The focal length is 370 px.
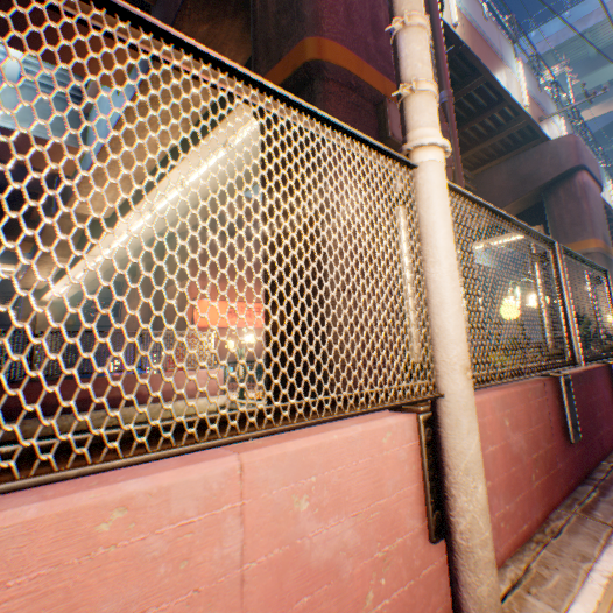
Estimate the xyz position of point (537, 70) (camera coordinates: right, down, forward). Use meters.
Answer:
(9.18, -9.36, 13.70)

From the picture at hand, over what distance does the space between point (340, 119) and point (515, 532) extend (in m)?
4.25

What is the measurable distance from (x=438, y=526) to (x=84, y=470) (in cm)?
161

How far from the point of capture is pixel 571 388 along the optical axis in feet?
11.3

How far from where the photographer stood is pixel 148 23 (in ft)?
3.34

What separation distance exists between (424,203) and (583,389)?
11.5 ft

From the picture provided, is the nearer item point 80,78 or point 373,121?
point 373,121

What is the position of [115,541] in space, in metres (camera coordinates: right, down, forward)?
(-0.48, 0.59, 1.02)

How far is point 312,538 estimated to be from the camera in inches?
55.9

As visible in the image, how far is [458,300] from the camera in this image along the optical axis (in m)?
1.79

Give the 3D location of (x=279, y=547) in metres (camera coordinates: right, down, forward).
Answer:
(-0.09, 0.80, 1.33)

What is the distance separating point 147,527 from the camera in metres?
1.07

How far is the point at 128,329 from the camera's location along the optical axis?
28.6 meters

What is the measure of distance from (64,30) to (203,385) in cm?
968

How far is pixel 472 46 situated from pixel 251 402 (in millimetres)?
12116

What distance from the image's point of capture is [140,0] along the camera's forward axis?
23.8 feet

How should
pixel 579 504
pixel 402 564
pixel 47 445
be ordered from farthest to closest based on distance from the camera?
pixel 579 504, pixel 402 564, pixel 47 445

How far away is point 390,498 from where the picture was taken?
1.72 m

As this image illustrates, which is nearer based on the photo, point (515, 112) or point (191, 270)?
point (515, 112)

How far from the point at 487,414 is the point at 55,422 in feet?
7.90

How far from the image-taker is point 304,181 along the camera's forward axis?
4343mm

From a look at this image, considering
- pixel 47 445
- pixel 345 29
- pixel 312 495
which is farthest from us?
pixel 345 29

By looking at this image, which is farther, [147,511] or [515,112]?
[515,112]
